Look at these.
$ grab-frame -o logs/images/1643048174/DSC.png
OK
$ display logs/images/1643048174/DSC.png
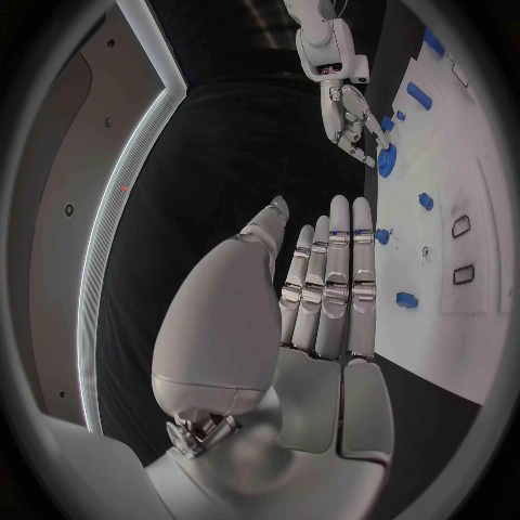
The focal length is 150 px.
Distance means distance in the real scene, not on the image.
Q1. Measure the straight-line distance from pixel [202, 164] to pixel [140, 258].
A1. about 558 millimeters

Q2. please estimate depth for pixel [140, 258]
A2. about 690 millimeters

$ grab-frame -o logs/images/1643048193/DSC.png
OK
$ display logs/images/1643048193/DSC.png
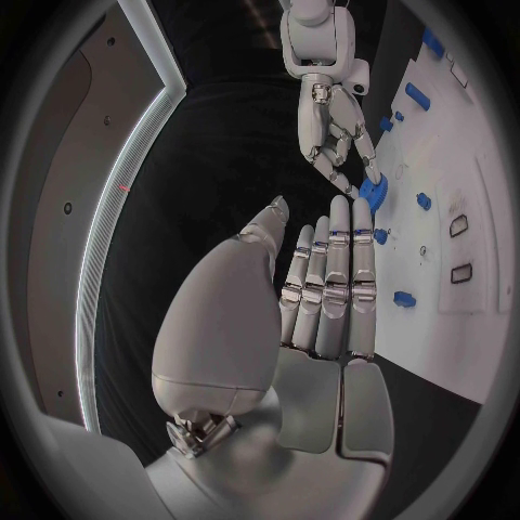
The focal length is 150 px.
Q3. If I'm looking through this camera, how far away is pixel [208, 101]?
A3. about 857 millimeters

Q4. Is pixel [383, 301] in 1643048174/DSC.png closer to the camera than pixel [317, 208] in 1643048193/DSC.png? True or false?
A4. true

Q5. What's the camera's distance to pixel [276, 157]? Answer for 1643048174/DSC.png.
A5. about 632 millimeters

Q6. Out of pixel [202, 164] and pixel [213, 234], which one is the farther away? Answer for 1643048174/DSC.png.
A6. pixel [202, 164]

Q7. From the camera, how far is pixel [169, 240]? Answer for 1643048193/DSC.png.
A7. about 659 millimeters

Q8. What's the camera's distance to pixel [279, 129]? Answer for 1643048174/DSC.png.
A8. about 657 millimeters

